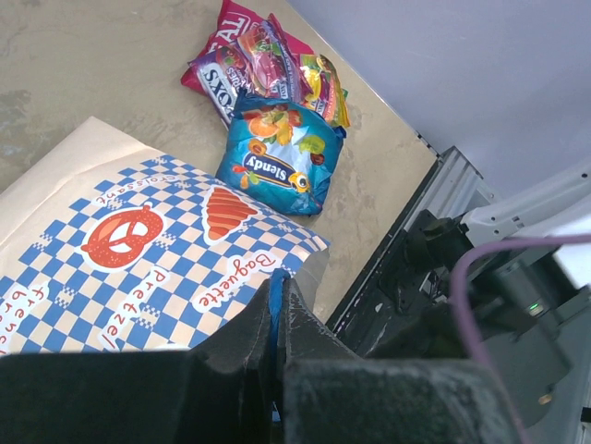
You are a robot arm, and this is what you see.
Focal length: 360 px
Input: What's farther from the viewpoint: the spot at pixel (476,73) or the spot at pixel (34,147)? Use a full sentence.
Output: Ranking the spot at pixel (476,73) and the spot at pixel (34,147) by depth, the farther comes out as the spot at pixel (476,73).
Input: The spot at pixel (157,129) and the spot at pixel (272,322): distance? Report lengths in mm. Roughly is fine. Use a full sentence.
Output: The spot at pixel (272,322) lies at a distance from the spot at pixel (157,129) of about 504 millimeters.
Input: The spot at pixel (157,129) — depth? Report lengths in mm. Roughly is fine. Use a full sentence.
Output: The camera depth at the spot at pixel (157,129) is 527 millimeters.
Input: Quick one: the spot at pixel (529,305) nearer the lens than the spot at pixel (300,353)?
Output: No.
